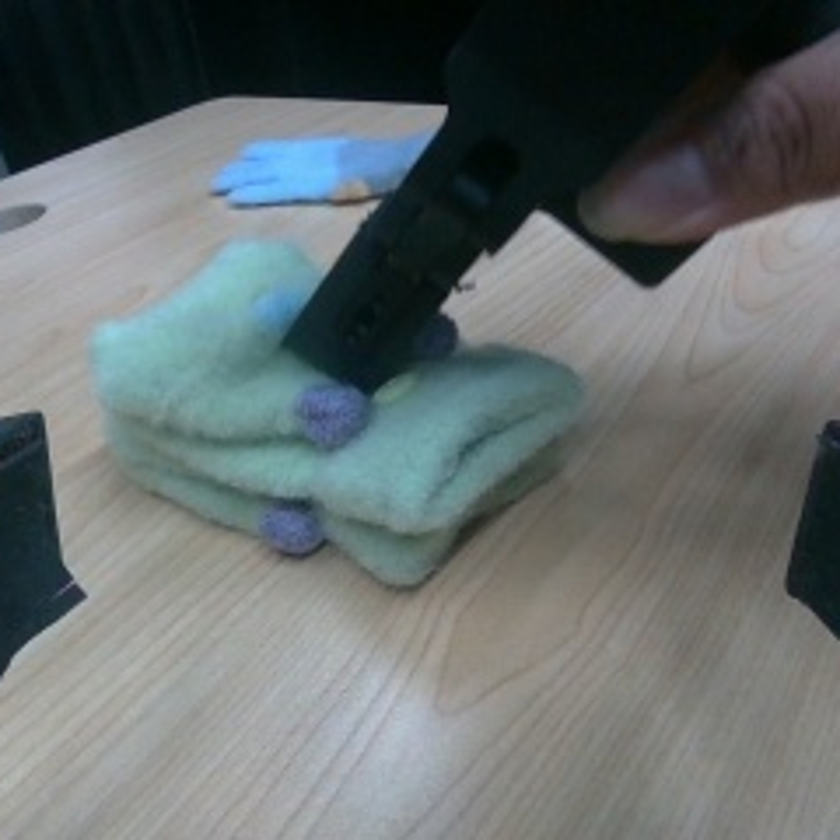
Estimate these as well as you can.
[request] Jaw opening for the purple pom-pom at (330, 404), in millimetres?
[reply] 15 millimetres
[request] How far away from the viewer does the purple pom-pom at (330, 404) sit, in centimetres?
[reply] 16.7 centimetres
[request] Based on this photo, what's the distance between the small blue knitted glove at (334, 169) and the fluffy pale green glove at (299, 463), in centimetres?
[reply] 26.2 centimetres
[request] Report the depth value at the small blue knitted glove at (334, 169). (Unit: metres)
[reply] 0.395 metres
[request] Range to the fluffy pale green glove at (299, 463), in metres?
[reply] 0.173 metres
